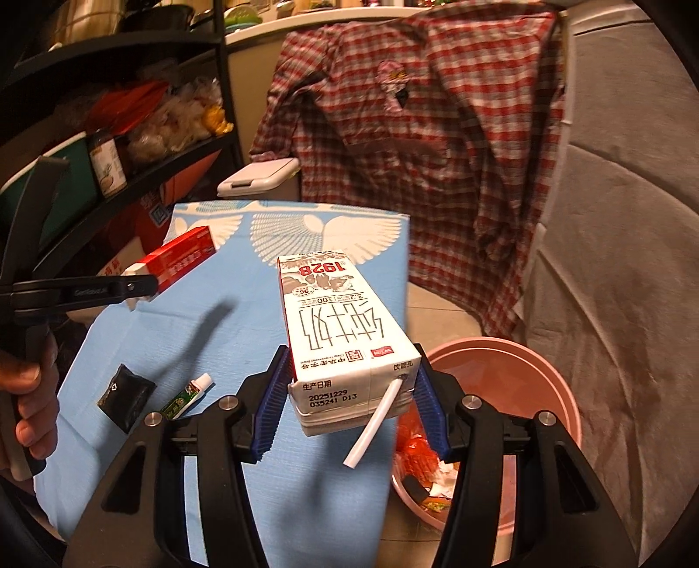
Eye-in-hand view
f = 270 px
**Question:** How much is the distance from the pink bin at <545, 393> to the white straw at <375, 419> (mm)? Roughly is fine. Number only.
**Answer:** 328

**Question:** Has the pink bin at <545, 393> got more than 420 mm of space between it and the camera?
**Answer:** no

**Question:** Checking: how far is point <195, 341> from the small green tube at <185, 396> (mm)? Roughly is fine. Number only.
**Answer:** 83

